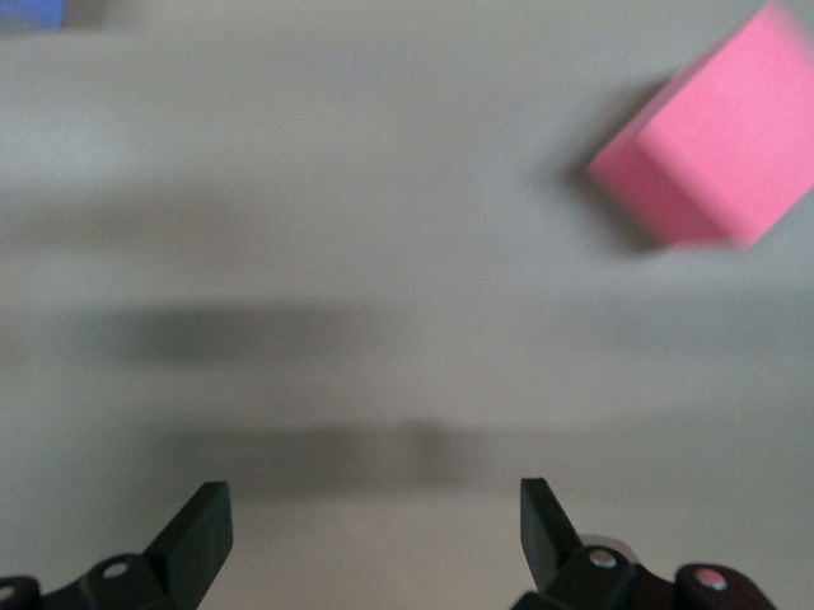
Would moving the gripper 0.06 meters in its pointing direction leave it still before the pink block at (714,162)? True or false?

false

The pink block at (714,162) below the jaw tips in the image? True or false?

False.

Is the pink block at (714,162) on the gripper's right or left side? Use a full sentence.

To grasp the pink block at (714,162), the jaws have to slide right.

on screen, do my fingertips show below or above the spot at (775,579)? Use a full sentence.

The fingertips appear above the spot at (775,579) in the photo.

